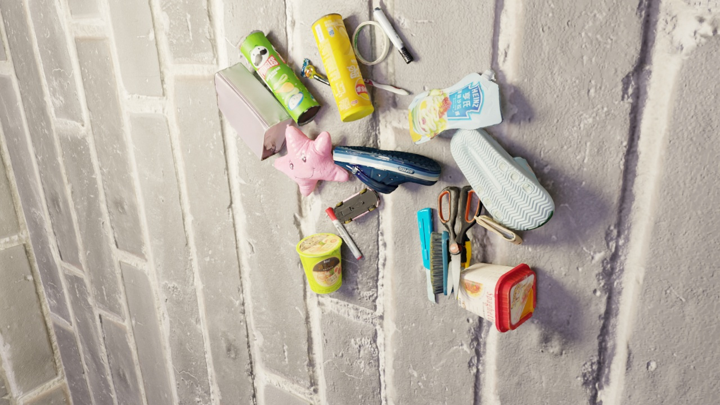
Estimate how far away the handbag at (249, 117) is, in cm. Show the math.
Edges: (218, 71), (281, 149)
True size across the line of sight ≈ 24.5 cm
Size in pixels = √((281 - 218)² + (149 - 71)²) = 100 px
Focal length ≈ 520 px
Depth = focal length · true size / size in pixels = 520 · 24.5 / 100 = 127.4 cm
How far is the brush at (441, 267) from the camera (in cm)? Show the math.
Edges: (439, 232), (439, 294)
True size across the line of sight ≈ 12.8 cm
Size in pixels = 294 - 232 = 62 px
Depth = focal length · true size / size in pixels = 520 · 12.8 / 62 = 107.4 cm
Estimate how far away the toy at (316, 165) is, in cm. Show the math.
Edges: (286, 127), (315, 187)
True size across the line of sight ≈ 15.7 cm
Size in pixels = √((315 - 286)² + (187 - 127)²) = 67 px
Depth = focal length · true size / size in pixels = 520 · 15.7 / 67 = 121.9 cm
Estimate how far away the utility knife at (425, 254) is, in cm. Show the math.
Edges: (424, 208), (431, 301)
True size across the line of sight ≈ 20.3 cm
Size in pixels = √((431 - 424)² + (301 - 208)²) = 93 px
Depth = focal length · true size / size in pixels = 520 · 20.3 / 93 = 113.5 cm
